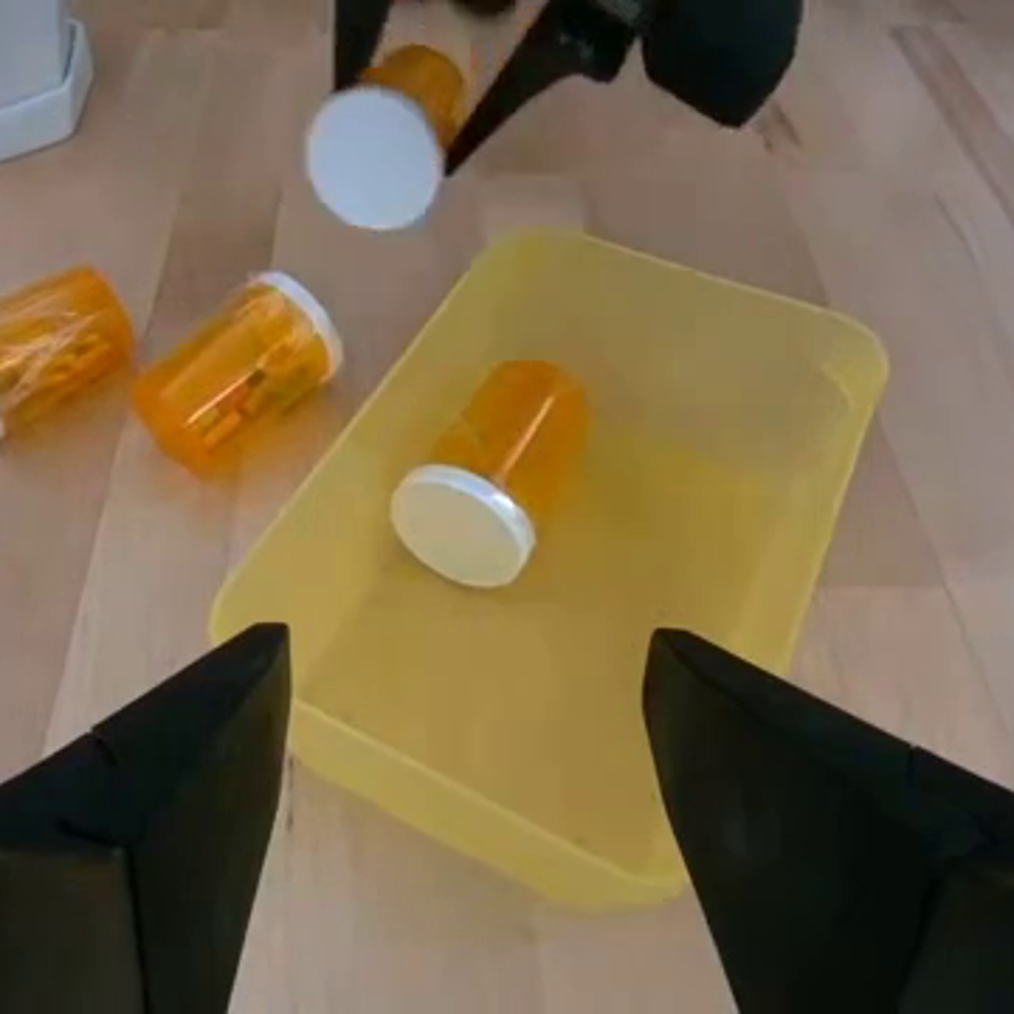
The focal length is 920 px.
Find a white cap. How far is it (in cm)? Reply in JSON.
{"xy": [466, 525], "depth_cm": 27.7}
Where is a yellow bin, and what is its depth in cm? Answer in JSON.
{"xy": [466, 688], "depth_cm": 27.7}
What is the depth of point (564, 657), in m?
0.283
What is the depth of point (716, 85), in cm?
26.8
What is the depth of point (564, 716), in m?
0.272
